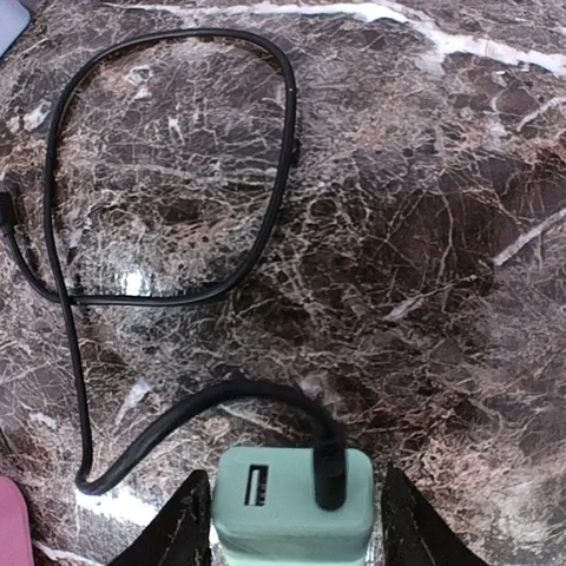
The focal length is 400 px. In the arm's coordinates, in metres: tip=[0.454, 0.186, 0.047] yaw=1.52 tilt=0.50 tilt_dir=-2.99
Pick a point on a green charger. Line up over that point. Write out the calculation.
Green charger: pixel (270, 521)
Going straight down, the gripper lands at: (295, 488)
Gap right in the picture: about -0.005 m
Gap up in the picture: about -0.003 m
Picture right, in the arm's axes = (cos(yaw), sin(yaw)) = (cos(1.52), sin(1.52)) = (0.051, 0.999)
Picture up, in the arm's axes = (-sin(yaw), cos(yaw)) = (-0.999, 0.051)
Move = gap right * picture right + gap up * picture up = -0.005 * (0.051, 0.999) + (-0.003) * (-0.999, 0.051) = (0.003, -0.005) m
New position = tip + move = (0.454, 0.186) + (0.003, -0.005) = (0.457, 0.181) m
Length of the move = sqrt(0.003^2 + (-0.005)^2) = 0.006 m
Lined up before the move (within 0.02 m)? 0.006 < 0.02, so yes
